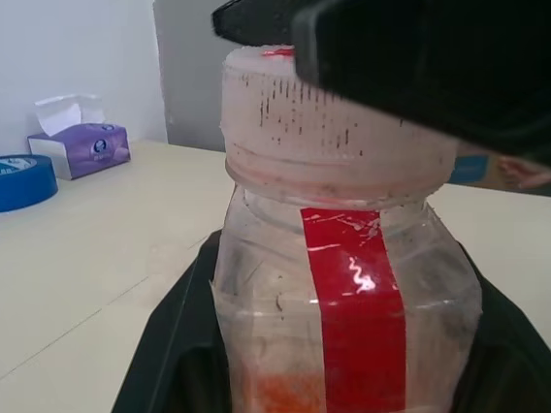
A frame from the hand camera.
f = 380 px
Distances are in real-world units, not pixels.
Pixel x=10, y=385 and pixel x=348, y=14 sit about 11.9 inches from each other.
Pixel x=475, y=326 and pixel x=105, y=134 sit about 26.6 inches from each other.
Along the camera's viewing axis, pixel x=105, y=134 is 25.3 inches out.
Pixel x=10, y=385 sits 9.8 inches from the camera.
